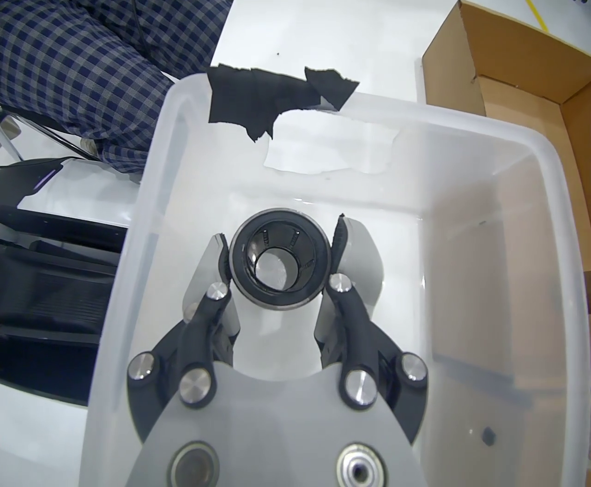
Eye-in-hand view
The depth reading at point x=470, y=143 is 11.0 centimeters.
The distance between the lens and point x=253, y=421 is 5.1 centimeters.
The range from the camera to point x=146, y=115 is 32.2 centimeters.
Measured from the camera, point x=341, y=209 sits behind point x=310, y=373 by 3.1 centimeters.
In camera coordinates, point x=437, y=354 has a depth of 15.7 centimeters.
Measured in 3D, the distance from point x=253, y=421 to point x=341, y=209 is 16.6 centimeters.
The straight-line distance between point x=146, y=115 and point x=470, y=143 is 39.4 centimeters.
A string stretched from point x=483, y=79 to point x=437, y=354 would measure 31.4 centimeters.
